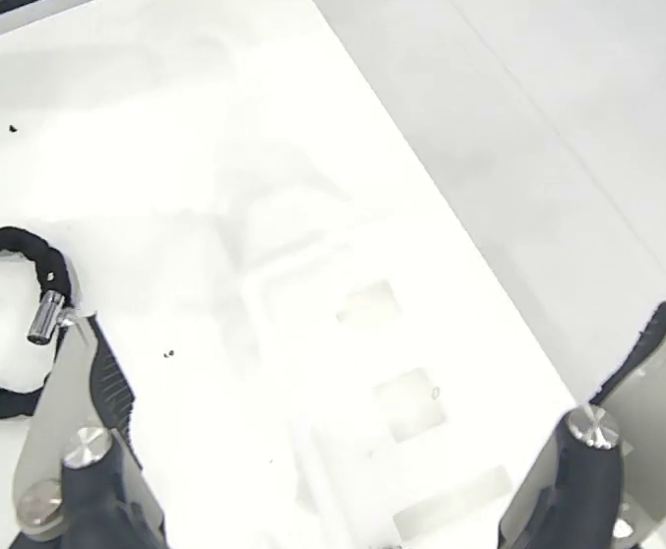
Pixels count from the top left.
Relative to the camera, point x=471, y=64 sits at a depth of 142 cm.
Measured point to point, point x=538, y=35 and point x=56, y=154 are 148 cm apart.
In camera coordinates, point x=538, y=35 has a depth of 146 cm.
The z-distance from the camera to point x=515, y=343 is 40 cm.
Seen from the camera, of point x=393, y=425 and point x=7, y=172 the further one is point x=7, y=172.
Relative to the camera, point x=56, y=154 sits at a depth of 52 cm.
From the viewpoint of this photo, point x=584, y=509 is 7 cm away.
